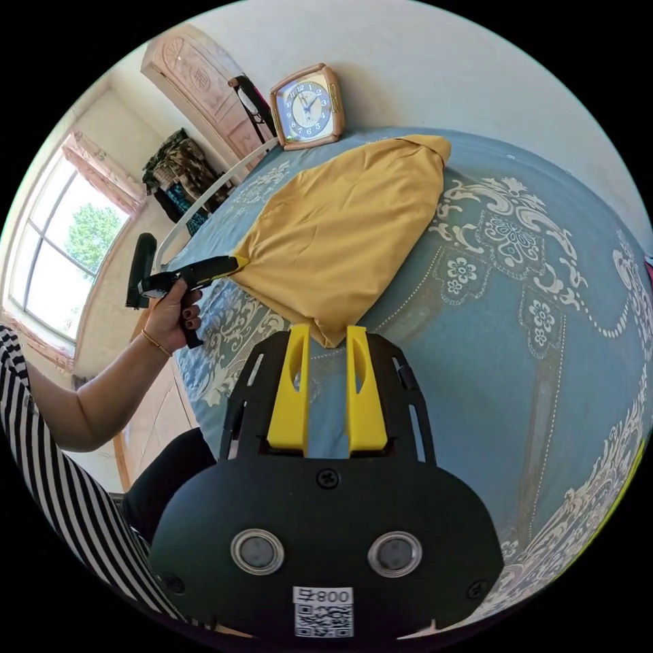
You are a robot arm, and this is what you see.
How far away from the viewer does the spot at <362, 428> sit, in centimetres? 6.5 cm
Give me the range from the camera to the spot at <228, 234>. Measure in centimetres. 53.4 cm
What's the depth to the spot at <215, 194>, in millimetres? 1586 mm
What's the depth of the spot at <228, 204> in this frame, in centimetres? 69.1 cm
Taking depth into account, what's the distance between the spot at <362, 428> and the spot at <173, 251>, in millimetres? 3663 mm
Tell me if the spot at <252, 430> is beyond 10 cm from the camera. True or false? false
